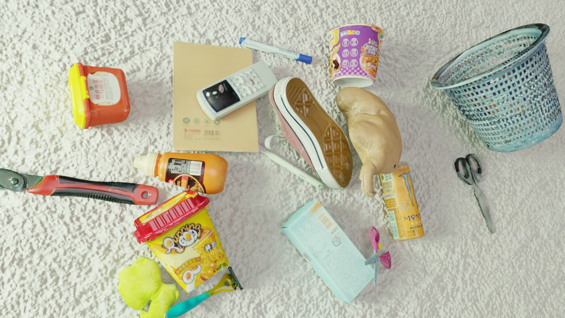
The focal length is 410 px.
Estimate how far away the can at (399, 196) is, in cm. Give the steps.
Opposite edges: (399, 164), (416, 238)
Physical size across the view ≈ 14.7 cm
Apparent size = √((416 − 399)² + (238 − 164)²) = 76 px
Distance from the camera = focal length × physical size / apparent size = 410 × 14.7 / 76 = 79.3 cm
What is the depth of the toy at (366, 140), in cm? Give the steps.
Opposite edges: (341, 88), (373, 196)
Physical size across the view ≈ 20.2 cm
Apparent size = √((373 − 341)² + (196 − 88)²) = 113 px
Distance from the camera = focal length × physical size / apparent size = 410 × 20.2 / 113 = 73.3 cm
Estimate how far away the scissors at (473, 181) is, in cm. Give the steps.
Opposite edges: (462, 157), (492, 233)
Physical size across the view ≈ 17.6 cm
Apparent size = √((492 − 462)² + (233 − 157)²) = 82 px
Distance from the camera = focal length × physical size / apparent size = 410 × 17.6 / 82 = 88.0 cm
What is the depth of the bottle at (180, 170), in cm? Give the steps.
Opposite edges: (133, 162), (226, 176)
Physical size across the view ≈ 15.4 cm
Apparent size = √((226 − 133)² + (176 − 162)²) = 94 px
Distance from the camera = focal length × physical size / apparent size = 410 × 15.4 / 94 = 67.2 cm
